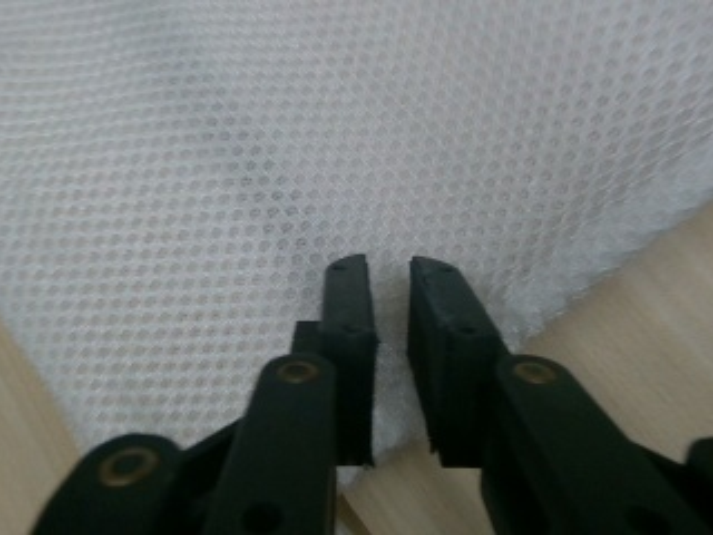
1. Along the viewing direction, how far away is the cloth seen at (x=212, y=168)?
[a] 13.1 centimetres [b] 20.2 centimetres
[a] 13.1 centimetres
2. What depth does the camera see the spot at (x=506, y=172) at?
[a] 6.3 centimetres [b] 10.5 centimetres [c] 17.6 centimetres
[b] 10.5 centimetres
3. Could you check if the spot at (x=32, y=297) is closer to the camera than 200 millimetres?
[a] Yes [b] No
[a] Yes
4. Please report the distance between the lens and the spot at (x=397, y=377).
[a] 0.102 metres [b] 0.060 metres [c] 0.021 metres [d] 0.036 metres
[a] 0.102 metres
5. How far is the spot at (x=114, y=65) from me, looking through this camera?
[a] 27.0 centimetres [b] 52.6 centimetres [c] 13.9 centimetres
[c] 13.9 centimetres
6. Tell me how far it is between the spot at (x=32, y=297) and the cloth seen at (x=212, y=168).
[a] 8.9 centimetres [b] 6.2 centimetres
[b] 6.2 centimetres
